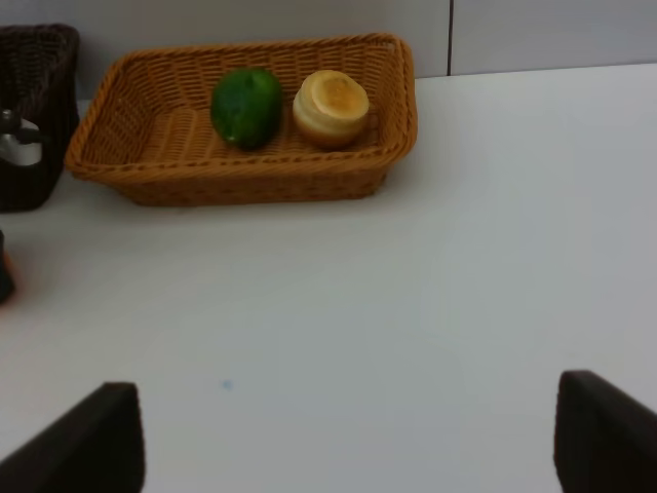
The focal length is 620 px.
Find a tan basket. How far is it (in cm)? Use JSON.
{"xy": [147, 141], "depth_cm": 62.2}
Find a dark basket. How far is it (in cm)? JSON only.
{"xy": [37, 53], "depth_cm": 62.1}
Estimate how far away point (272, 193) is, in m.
0.537
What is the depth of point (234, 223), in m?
0.546
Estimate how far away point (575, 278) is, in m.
0.464
